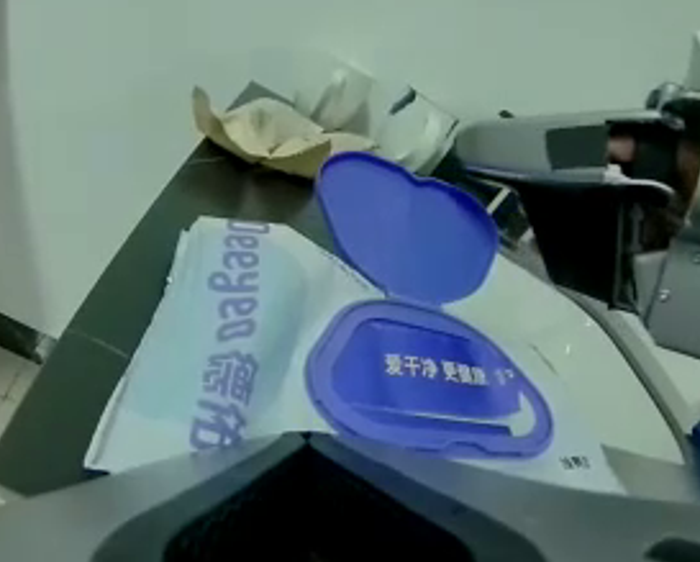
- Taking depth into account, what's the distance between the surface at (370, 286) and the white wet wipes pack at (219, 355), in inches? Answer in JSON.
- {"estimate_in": 3.2}
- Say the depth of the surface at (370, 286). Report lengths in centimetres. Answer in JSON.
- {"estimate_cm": 16.4}
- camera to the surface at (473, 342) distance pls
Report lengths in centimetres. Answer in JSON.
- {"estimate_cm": 16.5}
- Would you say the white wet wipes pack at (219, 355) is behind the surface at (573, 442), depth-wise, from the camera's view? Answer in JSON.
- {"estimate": false}
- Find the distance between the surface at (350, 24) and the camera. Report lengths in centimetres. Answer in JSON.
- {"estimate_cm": 39.8}
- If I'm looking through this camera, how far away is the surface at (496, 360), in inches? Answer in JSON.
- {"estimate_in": 6.4}
